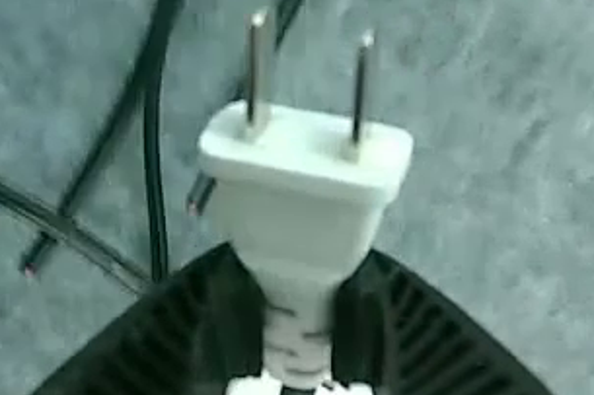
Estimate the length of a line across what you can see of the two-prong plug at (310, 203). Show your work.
True size ~ 2.1 cm
Opposite edges: (202, 162), (376, 229)
Apparent size = sqrt((376 - 202)**2 + (229 - 162)**2) = 186 px
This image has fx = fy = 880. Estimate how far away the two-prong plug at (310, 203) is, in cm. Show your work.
Depth = focal length * true size / apparent size = 880 * 2.1 / 186 = 9.9 cm
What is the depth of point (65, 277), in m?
0.215
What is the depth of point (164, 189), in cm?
22.0
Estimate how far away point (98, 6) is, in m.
0.223
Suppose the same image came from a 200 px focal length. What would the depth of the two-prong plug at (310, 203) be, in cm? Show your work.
Depth = focal length * true size / apparent size = 200 * 2.1 / 186 = 2.3 cm
